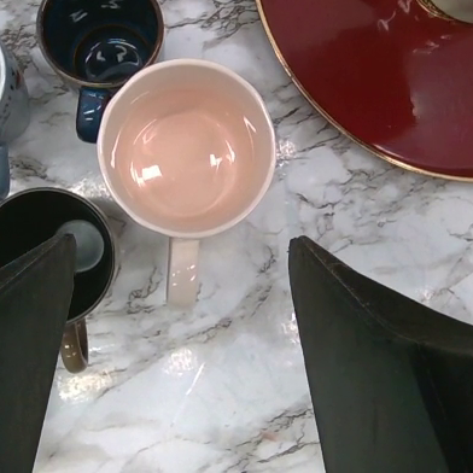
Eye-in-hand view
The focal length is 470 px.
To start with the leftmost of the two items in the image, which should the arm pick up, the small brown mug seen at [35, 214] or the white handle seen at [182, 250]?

the small brown mug

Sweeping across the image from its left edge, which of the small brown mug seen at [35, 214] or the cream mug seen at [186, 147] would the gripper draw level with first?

the small brown mug

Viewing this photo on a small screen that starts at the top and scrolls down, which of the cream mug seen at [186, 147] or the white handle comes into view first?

the cream mug

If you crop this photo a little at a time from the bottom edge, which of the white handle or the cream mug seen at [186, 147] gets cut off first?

the white handle

